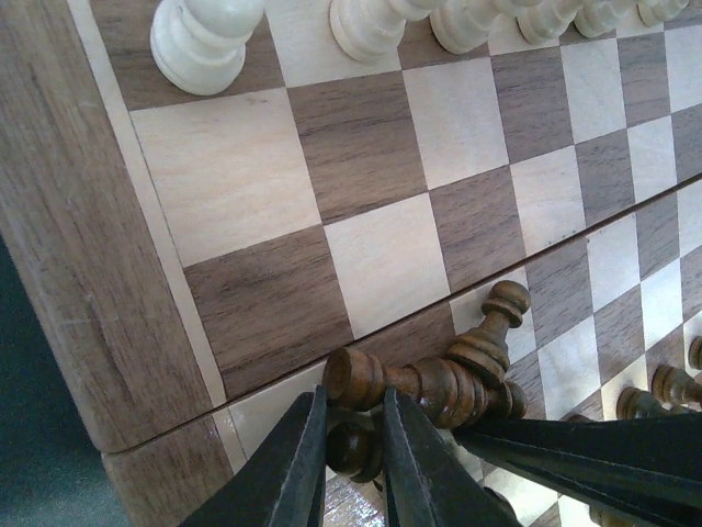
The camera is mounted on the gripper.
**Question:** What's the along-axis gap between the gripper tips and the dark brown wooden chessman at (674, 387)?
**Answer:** 0.062m.

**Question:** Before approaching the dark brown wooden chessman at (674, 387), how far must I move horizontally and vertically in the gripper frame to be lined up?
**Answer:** Right: 0.126m, down: 0.045m.

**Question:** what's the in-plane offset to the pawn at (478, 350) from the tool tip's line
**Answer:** Right: 0.031m, up: 0.005m.

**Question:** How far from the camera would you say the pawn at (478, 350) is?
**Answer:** 0.108m.

